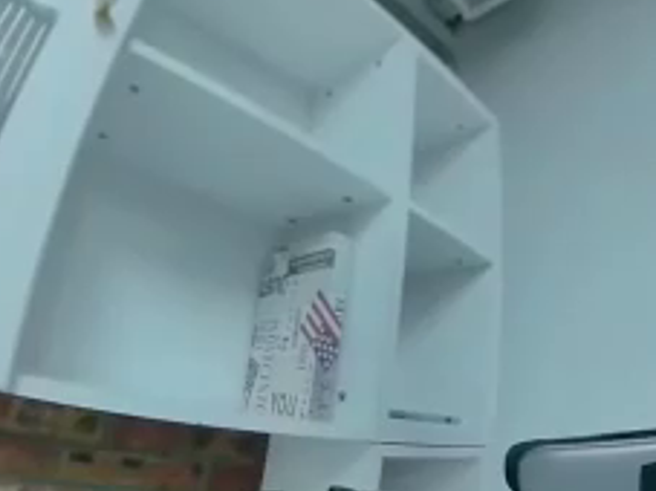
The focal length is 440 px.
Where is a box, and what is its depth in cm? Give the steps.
Pixel: (299, 324)
Endpoints: (290, 422), (306, 237)
Apparent size = sqrt((306 - 290)^2 + (422 - 237)^2) = 186 px
Actual size ≈ 26.0 cm
Depth = focal length * actual size / apparent size = 440 * 26.0 / 186 = 61.5 cm
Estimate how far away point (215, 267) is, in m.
0.67
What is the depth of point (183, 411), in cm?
36.4
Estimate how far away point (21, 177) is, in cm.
28.6
